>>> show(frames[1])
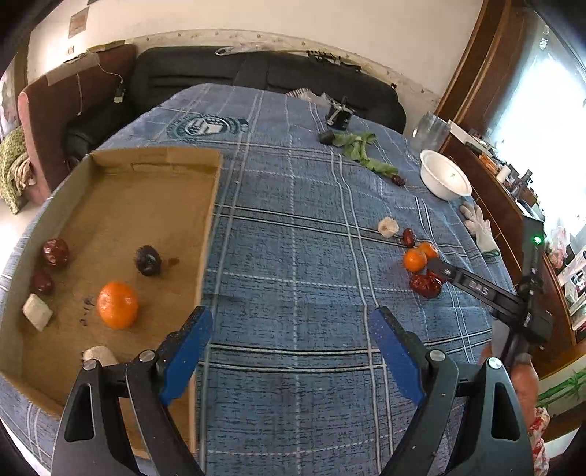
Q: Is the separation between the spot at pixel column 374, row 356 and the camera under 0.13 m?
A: nope
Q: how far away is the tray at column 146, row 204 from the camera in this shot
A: 0.214 m
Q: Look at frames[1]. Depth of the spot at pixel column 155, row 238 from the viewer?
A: 0.194 m
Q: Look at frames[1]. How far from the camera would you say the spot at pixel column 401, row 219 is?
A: 0.318 m
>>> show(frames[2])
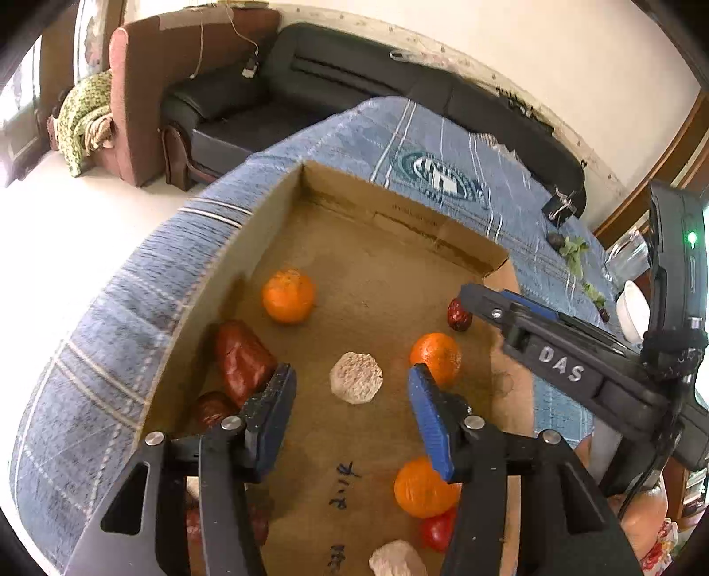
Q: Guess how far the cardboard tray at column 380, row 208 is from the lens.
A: 0.215 m
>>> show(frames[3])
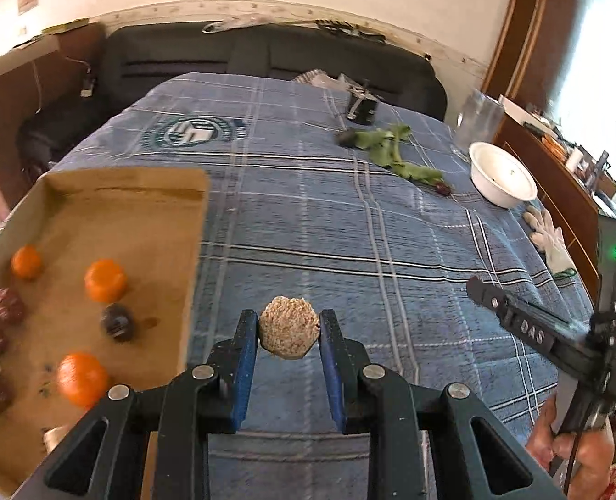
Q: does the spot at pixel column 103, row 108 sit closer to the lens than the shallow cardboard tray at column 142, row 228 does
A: nope
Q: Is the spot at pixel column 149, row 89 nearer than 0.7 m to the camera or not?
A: nope
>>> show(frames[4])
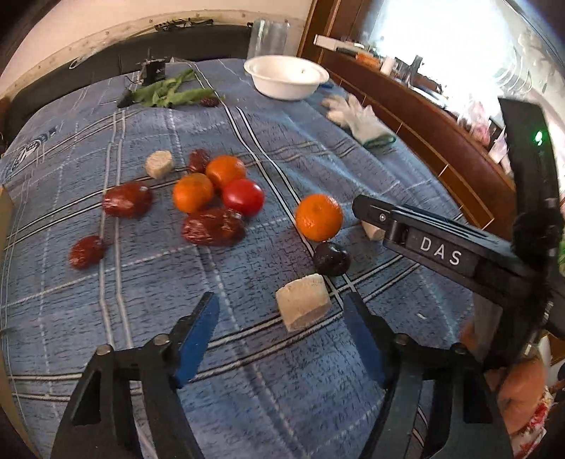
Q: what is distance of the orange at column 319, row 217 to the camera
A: 0.151 m
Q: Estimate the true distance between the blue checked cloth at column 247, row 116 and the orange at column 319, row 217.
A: 0.171 m
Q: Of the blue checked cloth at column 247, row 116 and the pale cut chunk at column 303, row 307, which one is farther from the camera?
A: the blue checked cloth
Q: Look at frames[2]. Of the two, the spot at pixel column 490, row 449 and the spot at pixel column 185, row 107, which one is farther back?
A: the spot at pixel column 185, row 107
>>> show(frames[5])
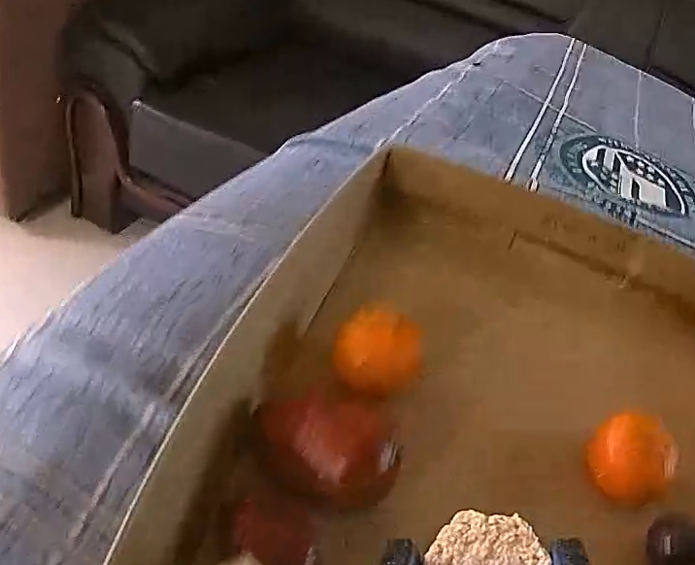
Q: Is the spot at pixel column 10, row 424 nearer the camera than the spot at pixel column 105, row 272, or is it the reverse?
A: the spot at pixel column 10, row 424
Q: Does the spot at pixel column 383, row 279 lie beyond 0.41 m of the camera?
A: nope
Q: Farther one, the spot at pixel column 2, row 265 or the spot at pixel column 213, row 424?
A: the spot at pixel column 2, row 265
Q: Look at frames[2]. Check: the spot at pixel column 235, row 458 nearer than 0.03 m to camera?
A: nope
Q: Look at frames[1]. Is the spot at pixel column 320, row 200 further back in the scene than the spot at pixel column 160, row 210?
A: yep
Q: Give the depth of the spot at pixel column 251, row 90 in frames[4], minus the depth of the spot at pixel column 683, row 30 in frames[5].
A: -0.784 m
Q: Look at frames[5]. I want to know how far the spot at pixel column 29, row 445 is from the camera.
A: 0.165 m
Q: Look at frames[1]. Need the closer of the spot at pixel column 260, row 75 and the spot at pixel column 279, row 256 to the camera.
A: the spot at pixel column 279, row 256
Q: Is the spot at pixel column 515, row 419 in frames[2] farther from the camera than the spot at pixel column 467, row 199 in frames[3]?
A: nope
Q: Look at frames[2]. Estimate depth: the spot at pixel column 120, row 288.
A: 0.127 m
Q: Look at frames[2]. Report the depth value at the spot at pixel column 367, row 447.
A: 0.135 m
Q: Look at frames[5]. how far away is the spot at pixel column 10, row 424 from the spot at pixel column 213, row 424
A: 0.074 m
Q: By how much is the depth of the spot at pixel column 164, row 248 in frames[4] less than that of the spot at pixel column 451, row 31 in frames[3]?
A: 0.909 m
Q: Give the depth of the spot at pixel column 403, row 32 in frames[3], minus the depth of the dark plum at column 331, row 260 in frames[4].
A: 0.958 m
